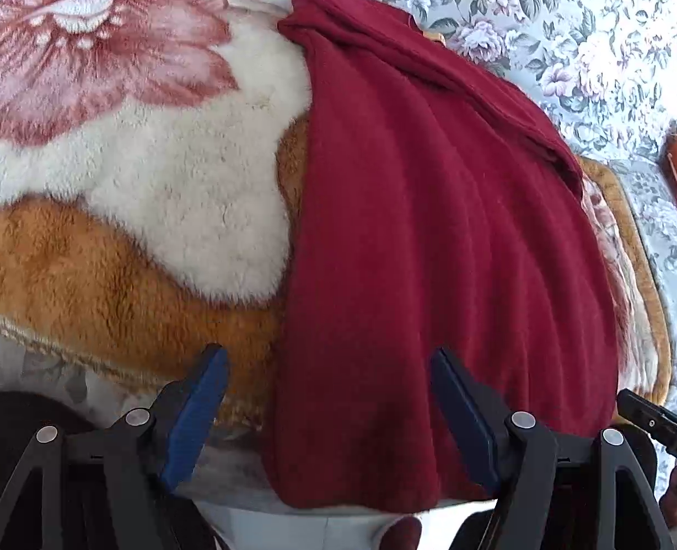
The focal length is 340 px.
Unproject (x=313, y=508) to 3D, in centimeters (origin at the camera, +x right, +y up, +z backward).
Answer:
(-1.1, -10.9, -13.1)

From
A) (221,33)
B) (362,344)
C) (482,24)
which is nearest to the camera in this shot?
(362,344)

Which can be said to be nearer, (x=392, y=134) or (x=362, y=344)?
(x=362, y=344)

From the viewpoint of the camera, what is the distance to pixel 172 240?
0.118m

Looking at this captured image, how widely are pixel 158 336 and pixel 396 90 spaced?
0.691 ft

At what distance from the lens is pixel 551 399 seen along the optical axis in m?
0.173

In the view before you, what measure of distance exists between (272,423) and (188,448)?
0.054m

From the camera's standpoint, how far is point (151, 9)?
158 millimetres

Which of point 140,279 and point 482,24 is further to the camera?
point 482,24

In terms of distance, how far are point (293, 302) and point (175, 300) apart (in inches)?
1.78

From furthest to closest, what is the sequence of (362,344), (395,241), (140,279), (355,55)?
(355,55) > (395,241) > (362,344) > (140,279)

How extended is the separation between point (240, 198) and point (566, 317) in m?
0.228

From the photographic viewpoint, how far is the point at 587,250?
27.9cm

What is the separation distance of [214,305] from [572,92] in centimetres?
62.9

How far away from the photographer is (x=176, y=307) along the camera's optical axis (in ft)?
0.371

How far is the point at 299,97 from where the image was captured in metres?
0.181

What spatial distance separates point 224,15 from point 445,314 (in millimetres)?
258

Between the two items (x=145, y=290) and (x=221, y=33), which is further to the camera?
(x=221, y=33)

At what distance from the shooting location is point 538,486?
0.051m

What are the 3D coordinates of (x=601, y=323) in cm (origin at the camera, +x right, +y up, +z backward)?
(24.5, -4.6, -24.6)

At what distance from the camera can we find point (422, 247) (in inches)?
6.68

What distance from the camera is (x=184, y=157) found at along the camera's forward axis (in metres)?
0.131

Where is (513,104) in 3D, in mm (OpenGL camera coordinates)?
(198, 190, -311)
